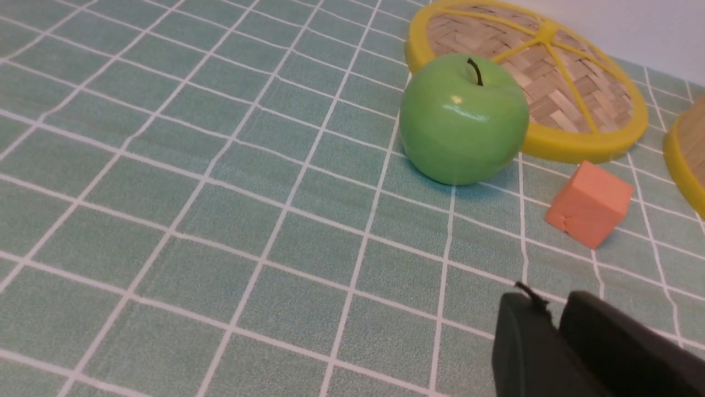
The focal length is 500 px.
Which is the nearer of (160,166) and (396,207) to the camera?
(160,166)

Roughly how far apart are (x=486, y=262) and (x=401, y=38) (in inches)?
9.57

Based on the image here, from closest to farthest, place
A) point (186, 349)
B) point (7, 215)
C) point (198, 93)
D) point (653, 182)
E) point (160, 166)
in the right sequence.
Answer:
point (186, 349)
point (7, 215)
point (160, 166)
point (198, 93)
point (653, 182)

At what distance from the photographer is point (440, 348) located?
245 millimetres

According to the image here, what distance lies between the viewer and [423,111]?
29.3 centimetres

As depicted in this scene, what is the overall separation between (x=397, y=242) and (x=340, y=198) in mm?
43

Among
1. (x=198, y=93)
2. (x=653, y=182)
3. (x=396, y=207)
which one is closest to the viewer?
(x=396, y=207)

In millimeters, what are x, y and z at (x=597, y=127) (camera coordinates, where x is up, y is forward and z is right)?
(61, 391, 189)

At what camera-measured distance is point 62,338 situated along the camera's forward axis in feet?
0.670

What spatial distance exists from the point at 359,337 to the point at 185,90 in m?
0.200

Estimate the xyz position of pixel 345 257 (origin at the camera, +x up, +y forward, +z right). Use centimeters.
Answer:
(-2.8, 26.8, -0.5)

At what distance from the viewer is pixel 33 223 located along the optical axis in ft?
0.774

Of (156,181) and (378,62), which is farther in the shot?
(378,62)

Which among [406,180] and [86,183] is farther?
[406,180]

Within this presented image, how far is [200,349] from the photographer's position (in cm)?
21.6

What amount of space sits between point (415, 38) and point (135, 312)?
0.311m

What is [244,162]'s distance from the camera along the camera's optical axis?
0.972 ft

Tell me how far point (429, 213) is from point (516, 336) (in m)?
0.216

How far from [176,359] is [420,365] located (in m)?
0.110

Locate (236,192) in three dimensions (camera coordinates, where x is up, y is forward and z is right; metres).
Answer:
(0.007, 0.279, -0.067)

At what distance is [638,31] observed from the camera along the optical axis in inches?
20.39

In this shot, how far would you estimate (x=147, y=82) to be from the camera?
12.72 inches

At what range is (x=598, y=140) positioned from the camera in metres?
0.382
